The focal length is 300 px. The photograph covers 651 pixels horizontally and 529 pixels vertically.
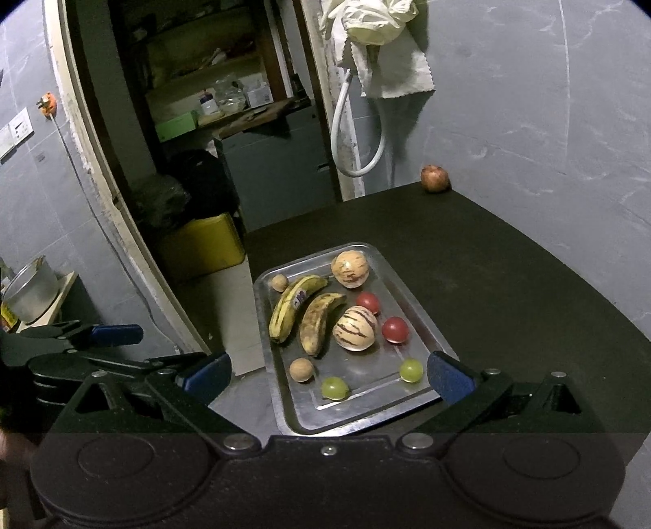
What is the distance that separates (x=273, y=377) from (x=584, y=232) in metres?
0.494

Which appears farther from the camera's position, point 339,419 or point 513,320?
point 513,320

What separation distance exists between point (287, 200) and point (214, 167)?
65.4 centimetres

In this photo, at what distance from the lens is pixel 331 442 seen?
0.057m

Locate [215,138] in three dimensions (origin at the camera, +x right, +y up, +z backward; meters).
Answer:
(-0.515, 0.640, -1.190)

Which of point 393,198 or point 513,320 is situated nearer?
point 513,320

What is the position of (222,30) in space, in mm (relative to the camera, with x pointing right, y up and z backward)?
(-711, 1653, -1405)

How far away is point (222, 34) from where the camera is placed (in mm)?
1425

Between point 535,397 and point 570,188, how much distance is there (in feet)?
1.480

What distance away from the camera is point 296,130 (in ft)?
3.786

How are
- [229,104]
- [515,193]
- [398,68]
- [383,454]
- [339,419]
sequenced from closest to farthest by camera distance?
[383,454]
[339,419]
[515,193]
[398,68]
[229,104]

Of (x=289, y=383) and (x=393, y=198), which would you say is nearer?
(x=289, y=383)

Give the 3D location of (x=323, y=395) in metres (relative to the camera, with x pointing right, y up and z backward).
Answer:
(-0.007, -0.128, -0.325)

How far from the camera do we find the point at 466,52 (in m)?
0.405

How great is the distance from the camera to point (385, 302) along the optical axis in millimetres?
420

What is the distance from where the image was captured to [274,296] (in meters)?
0.474

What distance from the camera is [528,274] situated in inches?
15.86

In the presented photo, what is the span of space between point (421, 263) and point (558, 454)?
1.467 feet

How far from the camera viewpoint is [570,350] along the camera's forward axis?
28.8 cm

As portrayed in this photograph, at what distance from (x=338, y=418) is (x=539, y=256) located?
0.415 meters

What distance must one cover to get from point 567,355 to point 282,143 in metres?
1.201

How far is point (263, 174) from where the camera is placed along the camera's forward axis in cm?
120.2

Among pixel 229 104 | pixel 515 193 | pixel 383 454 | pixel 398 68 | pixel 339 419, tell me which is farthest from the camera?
pixel 229 104
